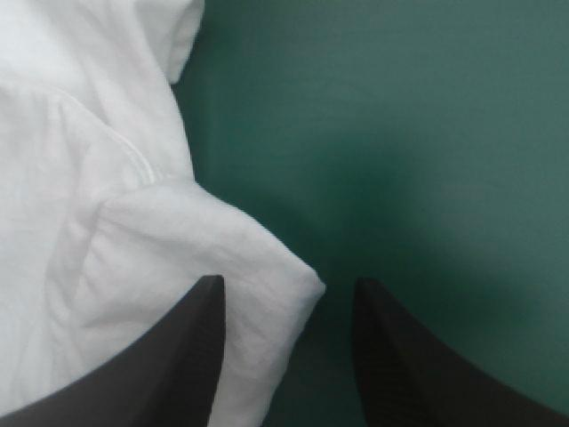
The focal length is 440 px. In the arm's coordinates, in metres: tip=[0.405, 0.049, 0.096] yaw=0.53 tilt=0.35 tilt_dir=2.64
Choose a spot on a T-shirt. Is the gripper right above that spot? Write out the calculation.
T-shirt: at (178, 249)
Spot straight below the gripper: (288, 308)
Error right in the image ≈ -0.032 m
Error up in the image ≈ 0.015 m
Image right, in the arm's axes = (cos(yaw), sin(yaw)) = (cos(0.53), sin(0.53)) = (0.863, 0.506)
Image up, in the arm's axes = (-sin(yaw), cos(yaw)) = (-0.506, 0.863)
Move = error right * image right + error up * image up = -0.032 * (0.863, 0.506) + 0.015 * (-0.506, 0.863) = (-0.035, -0.003) m
Goal = tip + move = (0.405, 0.049) + (-0.035, -0.003) = (0.370, 0.046) m
Length of the move = sqrt((-0.035)^2 + (-0.003)^2) = 0.035 m
Lined up (within 0.02 m)? 0.035 >= 0.02, so no
